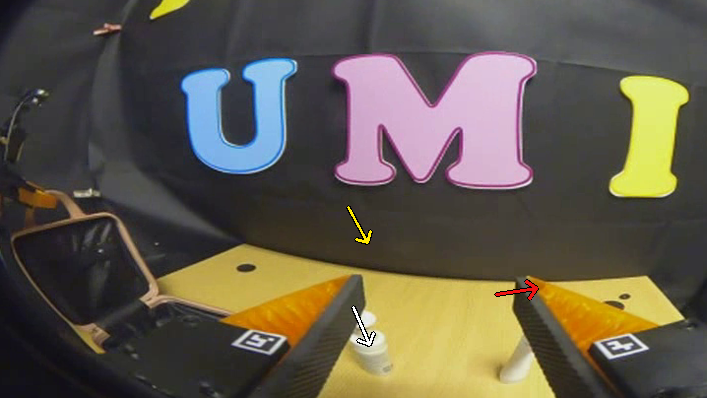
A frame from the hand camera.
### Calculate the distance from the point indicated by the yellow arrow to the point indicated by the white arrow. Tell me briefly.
31.8 cm

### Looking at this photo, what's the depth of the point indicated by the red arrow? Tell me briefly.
11.6 cm from the camera.

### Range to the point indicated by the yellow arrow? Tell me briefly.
Estimated at 64.7 cm.

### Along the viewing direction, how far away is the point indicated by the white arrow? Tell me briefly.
34.8 cm, roughly.

